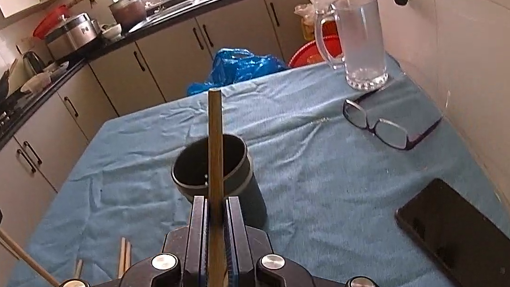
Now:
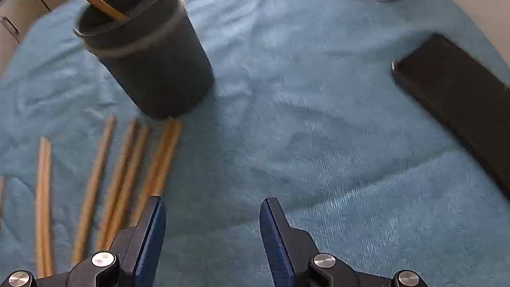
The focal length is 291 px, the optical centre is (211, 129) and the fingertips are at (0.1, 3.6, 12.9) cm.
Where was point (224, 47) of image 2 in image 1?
[276, 190]
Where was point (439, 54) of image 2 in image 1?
[434, 194]
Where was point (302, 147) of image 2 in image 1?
[323, 271]
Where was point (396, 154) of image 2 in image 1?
[388, 276]
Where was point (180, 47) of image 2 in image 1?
[247, 201]
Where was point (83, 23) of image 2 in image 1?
[178, 171]
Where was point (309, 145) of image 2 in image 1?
[328, 270]
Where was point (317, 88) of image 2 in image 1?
[340, 228]
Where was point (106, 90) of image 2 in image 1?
[180, 210]
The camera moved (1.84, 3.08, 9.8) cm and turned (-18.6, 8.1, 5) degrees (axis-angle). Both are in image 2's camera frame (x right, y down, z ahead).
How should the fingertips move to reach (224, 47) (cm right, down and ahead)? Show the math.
Same point in image 1: (276, 190)
Lens distortion: too large to triangulate
Estimated depth ≈ 26.9 cm
Right of the camera ≈ 1.3 cm
Down from the camera ≈ -7.8 cm
From the fingertips = (right, down, depth) − fingertips = (1.3, -7.8, 26.9) − (0.1, 3.6, 12.9) = (1.2, -11.4, 14.0) cm
Between the fingers? no
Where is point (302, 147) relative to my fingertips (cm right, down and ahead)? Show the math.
Same point in image 1: (323, 271)
Lens distortion: too large to triangulate
Estimated depth ≈ 18.7 cm
Right of the camera ≈ 6.1 cm
Down from the camera ≈ 1.2 cm
From the fingertips = (right, down, depth) − fingertips = (6.1, 1.2, 18.7) − (0.1, 3.6, 12.9) = (6.0, -2.4, 5.8) cm
Between the fingers? no
